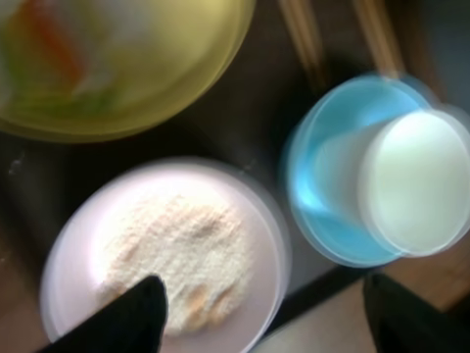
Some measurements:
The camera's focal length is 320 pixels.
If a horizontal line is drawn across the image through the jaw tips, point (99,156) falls above it.
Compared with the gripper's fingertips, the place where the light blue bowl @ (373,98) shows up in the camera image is higher.
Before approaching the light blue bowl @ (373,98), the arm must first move 7.3 centimeters right and 2.7 centimeters up.
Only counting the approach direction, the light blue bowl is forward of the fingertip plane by 13.6 centimeters.
